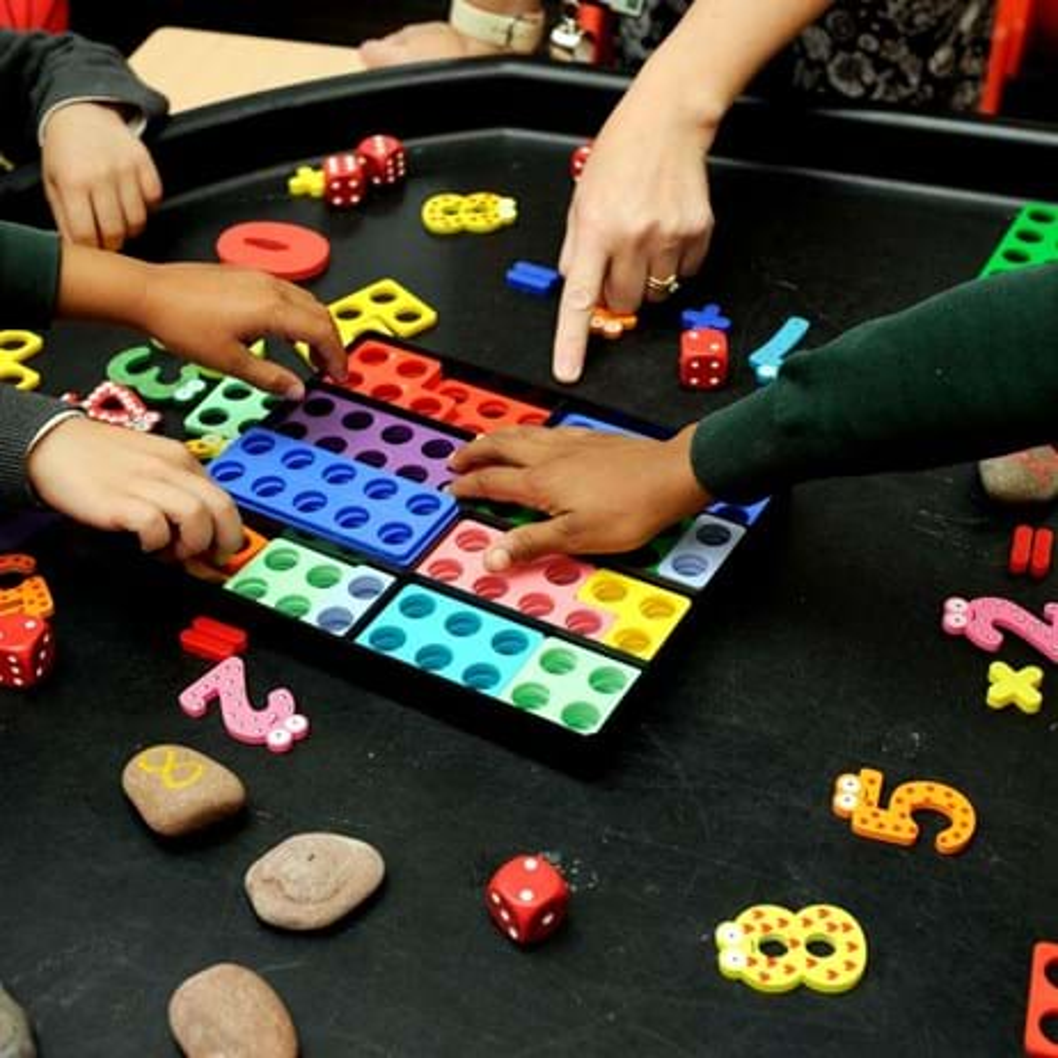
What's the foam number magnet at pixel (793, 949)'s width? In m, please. about 0.025 m
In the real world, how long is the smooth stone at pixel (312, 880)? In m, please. about 0.044 m
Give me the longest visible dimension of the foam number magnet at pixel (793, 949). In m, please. about 0.047 m
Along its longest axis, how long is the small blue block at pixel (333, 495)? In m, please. about 0.091 m
